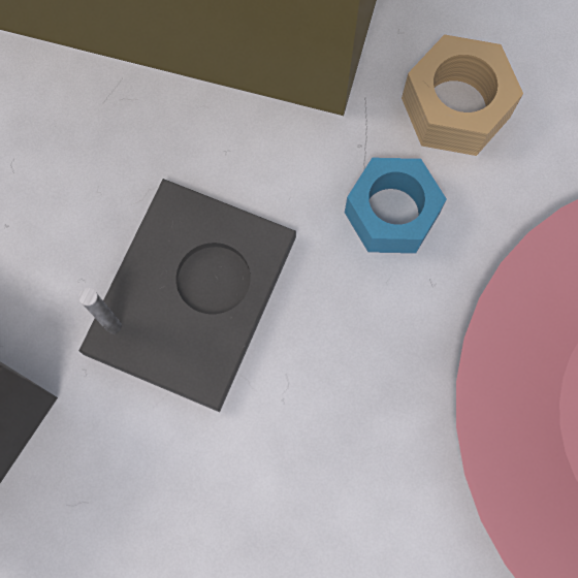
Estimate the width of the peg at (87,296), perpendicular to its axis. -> 0.6 cm
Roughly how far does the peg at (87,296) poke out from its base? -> 4.2 cm
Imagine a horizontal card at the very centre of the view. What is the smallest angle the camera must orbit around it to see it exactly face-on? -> 15 deg
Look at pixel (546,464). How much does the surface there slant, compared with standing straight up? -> 66 deg
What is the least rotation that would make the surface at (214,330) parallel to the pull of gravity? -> 90 deg
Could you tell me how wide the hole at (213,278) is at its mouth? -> 2.8 cm
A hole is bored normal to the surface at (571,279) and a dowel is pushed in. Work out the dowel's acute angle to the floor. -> 76 deg
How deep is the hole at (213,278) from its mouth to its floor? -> 0.5 cm
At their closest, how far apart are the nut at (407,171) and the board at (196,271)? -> 2.1 cm
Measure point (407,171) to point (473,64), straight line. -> 5.4 cm
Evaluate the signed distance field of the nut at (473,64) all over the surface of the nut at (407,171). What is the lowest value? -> 1.3 cm
